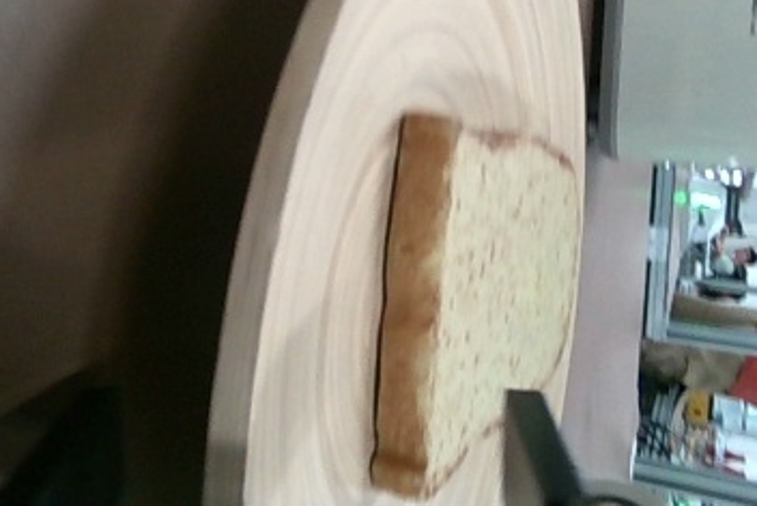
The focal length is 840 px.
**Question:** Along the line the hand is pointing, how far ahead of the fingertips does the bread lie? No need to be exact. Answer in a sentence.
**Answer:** The fingertips would draw even with the bread after a forward move of 12 centimetres.

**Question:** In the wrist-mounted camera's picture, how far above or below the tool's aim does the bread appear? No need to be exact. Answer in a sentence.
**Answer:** The vertical component of the bread's offset from the gripper axis, in the wrist image, is 1 centimetre up.

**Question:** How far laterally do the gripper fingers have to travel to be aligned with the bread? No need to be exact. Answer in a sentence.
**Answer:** Measured sideways from the fingers, the position of the bread is 5 centimetres right.

